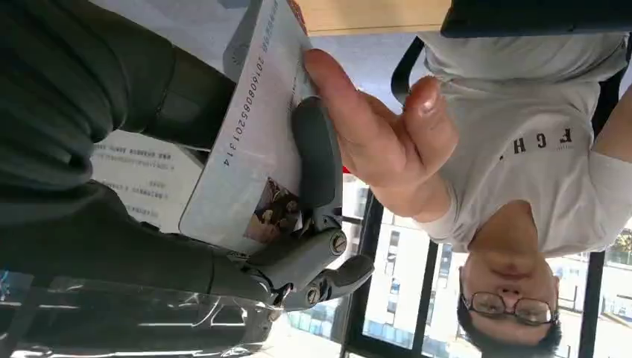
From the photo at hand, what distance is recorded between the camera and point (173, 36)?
242.0 centimetres

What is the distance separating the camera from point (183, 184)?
10.610ft
